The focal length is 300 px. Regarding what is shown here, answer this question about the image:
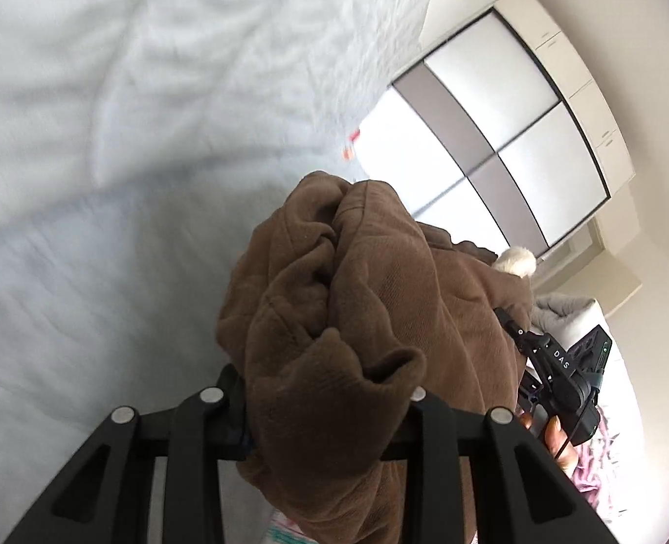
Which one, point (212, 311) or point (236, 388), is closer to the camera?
point (236, 388)

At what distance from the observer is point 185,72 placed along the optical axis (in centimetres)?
17.3

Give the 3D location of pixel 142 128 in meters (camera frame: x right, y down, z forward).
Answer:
(-0.145, -0.110, 0.175)

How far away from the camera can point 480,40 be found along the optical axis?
1.446m

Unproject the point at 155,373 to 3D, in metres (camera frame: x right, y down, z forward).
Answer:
(-0.138, 0.081, 0.195)

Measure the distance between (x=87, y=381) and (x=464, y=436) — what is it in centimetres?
22.2

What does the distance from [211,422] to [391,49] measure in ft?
3.160

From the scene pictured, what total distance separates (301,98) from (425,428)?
498mm

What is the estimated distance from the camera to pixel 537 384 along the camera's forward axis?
24.2 centimetres

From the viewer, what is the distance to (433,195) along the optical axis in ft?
6.593

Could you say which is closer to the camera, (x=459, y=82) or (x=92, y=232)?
(x=92, y=232)

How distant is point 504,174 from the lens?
1.826 meters

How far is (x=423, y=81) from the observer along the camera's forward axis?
1.697 metres

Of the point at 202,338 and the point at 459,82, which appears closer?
the point at 202,338

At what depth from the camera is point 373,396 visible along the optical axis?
68 mm

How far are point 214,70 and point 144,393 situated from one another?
0.272 m

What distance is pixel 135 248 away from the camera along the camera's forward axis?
22.9 cm

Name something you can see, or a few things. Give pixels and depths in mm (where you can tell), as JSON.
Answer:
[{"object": "large brown coat", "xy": [372, 305]}, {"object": "pale grey bedspread", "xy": [78, 295], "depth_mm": 163}]
